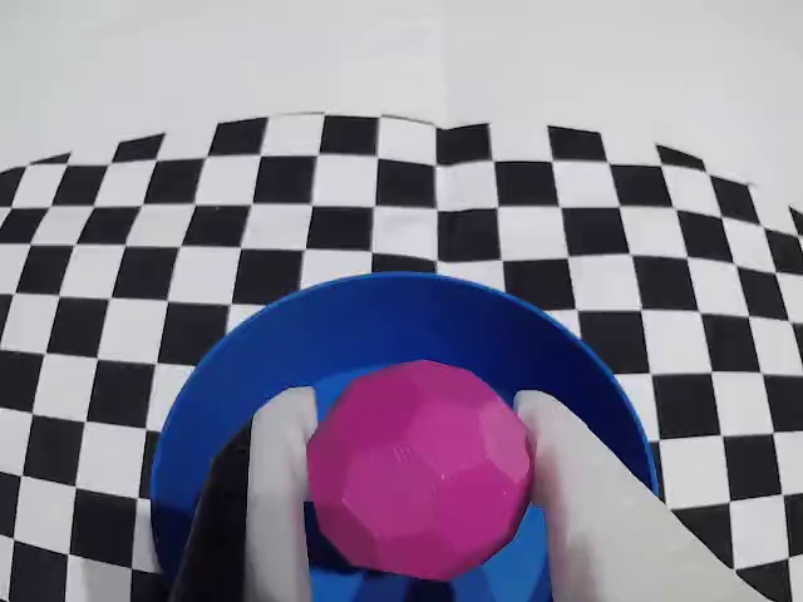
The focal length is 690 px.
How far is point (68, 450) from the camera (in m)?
0.159
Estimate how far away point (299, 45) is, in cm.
26.4
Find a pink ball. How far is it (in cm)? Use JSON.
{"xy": [419, 460], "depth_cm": 9.2}
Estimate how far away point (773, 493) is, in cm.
17.2
